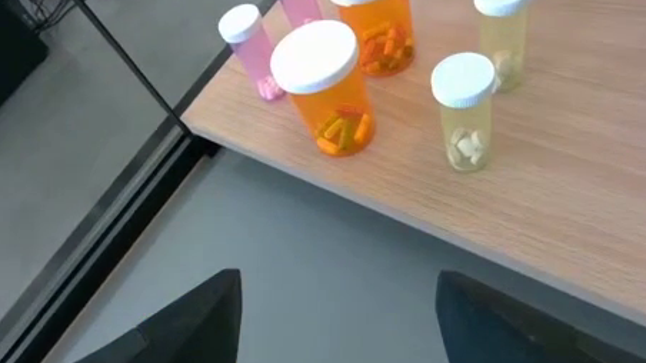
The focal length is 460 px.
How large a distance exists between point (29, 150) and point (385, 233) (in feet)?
7.095

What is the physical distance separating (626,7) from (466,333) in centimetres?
26.7

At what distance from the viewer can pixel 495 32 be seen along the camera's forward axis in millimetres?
238

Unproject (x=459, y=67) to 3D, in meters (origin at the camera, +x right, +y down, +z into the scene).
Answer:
(0.059, -0.049, 0.207)

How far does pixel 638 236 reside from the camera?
8.10 inches

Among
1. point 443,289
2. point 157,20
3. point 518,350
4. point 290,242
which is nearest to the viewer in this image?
point 518,350

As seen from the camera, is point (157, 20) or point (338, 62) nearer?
point (338, 62)

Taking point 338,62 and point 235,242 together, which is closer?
point 338,62

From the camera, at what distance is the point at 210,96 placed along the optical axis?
0.345m

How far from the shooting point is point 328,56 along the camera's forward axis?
230 millimetres

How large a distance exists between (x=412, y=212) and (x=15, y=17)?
2536 mm

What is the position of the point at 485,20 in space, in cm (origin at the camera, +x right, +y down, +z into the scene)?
(7.9, -7.8, 23.4)

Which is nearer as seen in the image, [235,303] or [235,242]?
[235,303]

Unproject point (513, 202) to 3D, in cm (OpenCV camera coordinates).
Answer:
(9.3, 1.0, 23.1)

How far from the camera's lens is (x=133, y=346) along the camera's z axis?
0.065m

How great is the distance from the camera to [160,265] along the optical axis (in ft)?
1.090

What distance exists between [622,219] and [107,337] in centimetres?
31.7

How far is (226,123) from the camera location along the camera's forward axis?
0.324 meters

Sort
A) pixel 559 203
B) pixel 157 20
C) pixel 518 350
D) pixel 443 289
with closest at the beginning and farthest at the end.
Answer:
1. pixel 518 350
2. pixel 443 289
3. pixel 559 203
4. pixel 157 20

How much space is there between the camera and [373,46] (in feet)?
0.932

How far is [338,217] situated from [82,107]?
2053 millimetres

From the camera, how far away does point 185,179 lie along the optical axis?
37.3 cm

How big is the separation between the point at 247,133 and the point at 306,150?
4.8cm
